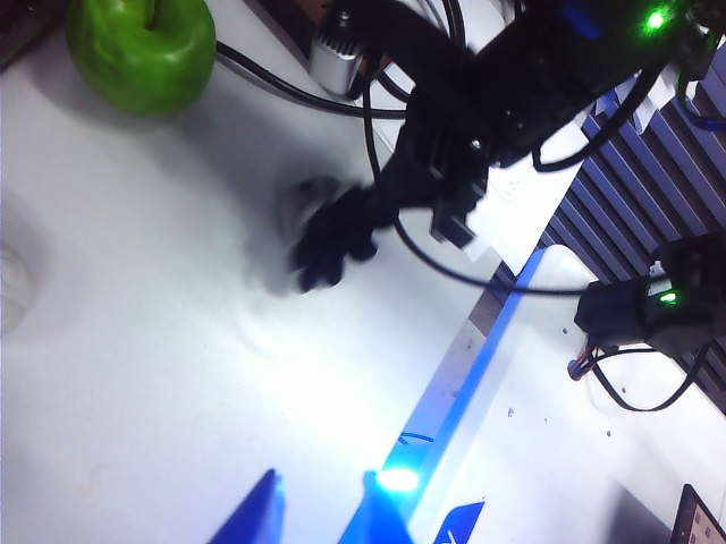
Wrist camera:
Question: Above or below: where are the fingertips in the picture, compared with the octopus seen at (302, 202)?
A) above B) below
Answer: B) below

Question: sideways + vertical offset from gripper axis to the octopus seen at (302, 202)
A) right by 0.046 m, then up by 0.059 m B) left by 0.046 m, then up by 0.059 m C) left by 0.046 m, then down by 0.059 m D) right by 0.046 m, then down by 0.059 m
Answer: C) left by 0.046 m, then down by 0.059 m

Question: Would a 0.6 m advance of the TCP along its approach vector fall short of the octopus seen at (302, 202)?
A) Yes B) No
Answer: B) No

